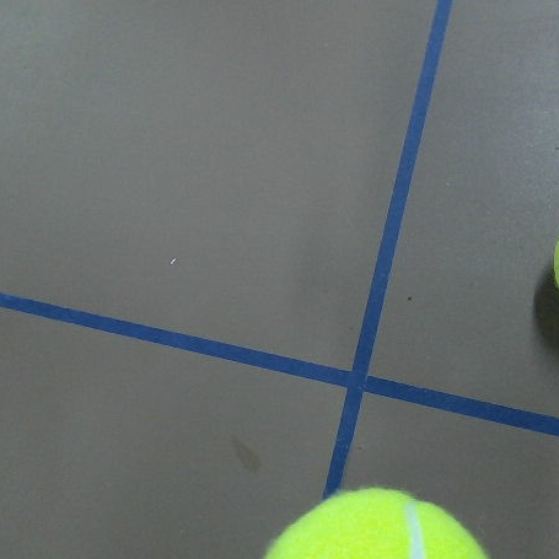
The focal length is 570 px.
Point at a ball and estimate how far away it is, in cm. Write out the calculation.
Location: (370, 539)
Endpoints: (278, 538), (473, 538)
Size in pixels = 473 − 278 = 195 px
True size ≈ 5.3 cm
Depth = focal length × true size / size in pixels = 570 × 5.3 / 195 = 15.5 cm
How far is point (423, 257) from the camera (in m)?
0.36
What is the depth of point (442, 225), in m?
0.36
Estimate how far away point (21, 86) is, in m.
0.46
